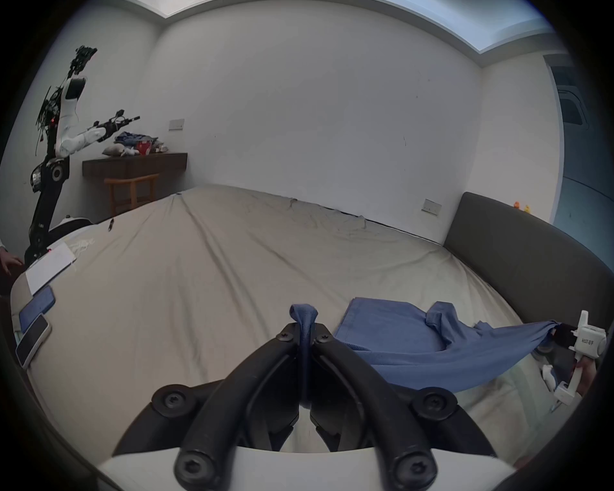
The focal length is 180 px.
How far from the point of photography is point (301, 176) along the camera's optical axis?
1.225m

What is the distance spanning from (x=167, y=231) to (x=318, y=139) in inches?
41.43

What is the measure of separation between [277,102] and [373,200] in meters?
0.979

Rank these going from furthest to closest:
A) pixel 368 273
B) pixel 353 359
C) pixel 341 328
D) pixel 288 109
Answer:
pixel 288 109, pixel 368 273, pixel 341 328, pixel 353 359

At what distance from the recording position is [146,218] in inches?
21.92

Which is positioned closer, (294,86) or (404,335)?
(404,335)

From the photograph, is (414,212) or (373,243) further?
(414,212)

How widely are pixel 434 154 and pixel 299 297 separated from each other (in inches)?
55.57

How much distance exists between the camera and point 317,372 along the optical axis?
7.7 centimetres

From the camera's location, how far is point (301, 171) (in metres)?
1.210

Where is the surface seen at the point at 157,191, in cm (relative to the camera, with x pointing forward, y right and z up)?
(125.0, -134.2, 48.7)

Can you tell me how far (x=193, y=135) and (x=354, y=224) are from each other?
1.414m

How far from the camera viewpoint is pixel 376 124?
102.6 cm

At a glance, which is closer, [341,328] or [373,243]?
[341,328]

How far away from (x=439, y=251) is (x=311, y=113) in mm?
1291

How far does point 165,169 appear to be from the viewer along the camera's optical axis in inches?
39.47

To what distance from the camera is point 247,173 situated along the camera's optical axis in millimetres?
1235

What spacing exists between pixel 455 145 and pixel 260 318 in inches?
66.47

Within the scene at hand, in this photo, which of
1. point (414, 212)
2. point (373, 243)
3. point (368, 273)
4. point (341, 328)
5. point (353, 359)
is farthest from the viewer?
point (414, 212)

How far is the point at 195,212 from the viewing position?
706 millimetres

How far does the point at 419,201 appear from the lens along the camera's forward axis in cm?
121.4

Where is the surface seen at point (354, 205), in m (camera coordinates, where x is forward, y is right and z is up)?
(1.279, 0.345, 0.293)

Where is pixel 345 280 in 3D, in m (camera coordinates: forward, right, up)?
(0.518, 0.112, -0.101)
